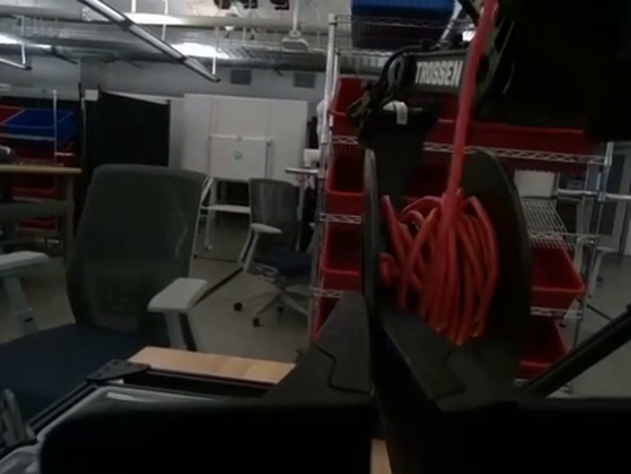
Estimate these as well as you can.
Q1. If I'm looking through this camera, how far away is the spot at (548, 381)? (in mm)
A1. 499 mm

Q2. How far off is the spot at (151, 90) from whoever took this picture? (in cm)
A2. 499.2 cm

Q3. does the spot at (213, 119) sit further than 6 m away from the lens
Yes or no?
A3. no

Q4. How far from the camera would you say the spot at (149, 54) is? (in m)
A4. 4.861 m

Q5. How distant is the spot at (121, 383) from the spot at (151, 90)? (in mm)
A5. 5045 mm

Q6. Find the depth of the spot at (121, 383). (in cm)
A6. 59.8 cm

